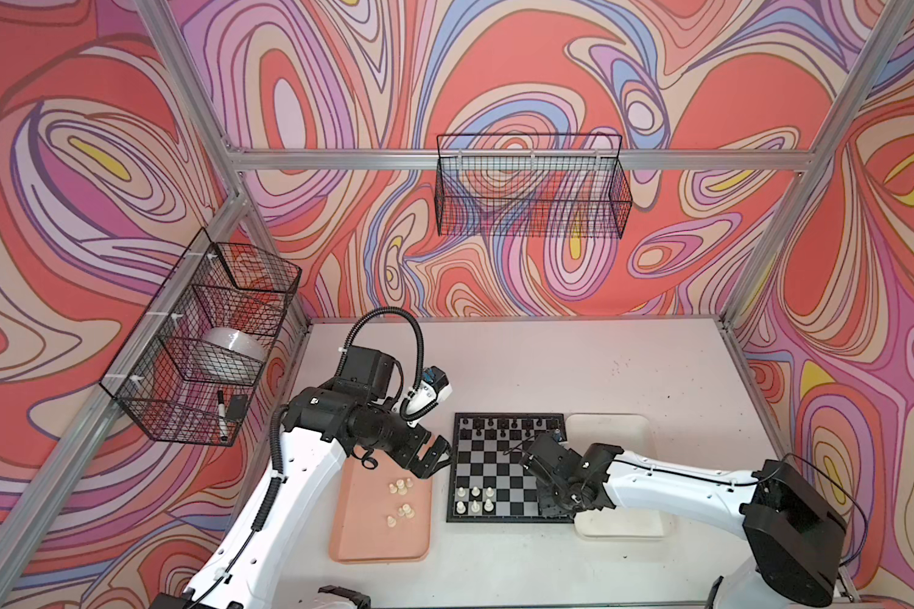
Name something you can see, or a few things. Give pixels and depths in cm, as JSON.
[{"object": "white roll in basket", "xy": [220, 353], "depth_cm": 70.6}]
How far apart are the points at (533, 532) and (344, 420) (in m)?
0.515
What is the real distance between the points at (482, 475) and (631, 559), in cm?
32.5
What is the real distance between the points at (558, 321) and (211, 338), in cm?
84.0
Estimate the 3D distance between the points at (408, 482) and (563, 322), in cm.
62.6
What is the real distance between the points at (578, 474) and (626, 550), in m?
0.331
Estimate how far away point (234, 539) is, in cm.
41.8
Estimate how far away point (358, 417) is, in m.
0.521
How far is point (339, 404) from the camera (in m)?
0.509
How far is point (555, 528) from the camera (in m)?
0.875
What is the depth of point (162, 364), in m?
0.708
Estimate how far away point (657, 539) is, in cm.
85.7
